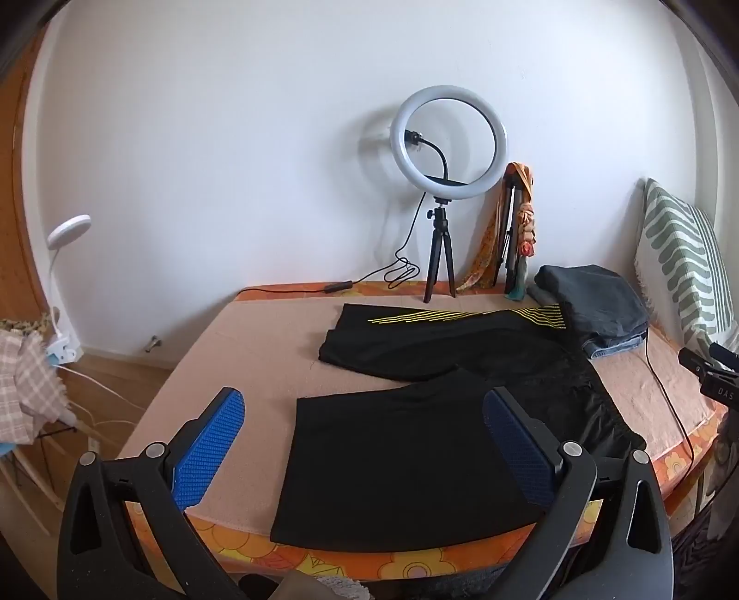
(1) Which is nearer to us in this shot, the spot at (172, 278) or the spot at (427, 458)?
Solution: The spot at (427, 458).
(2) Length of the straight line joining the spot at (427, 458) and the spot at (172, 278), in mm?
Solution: About 845 millimetres.
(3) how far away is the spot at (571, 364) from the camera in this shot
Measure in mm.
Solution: About 381 millimetres.
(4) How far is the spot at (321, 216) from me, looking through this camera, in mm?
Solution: About 654 millimetres.
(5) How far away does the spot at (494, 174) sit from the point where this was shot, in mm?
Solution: About 494 millimetres.
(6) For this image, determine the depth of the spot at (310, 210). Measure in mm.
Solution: About 647 millimetres.
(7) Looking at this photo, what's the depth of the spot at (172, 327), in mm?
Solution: About 825 millimetres.
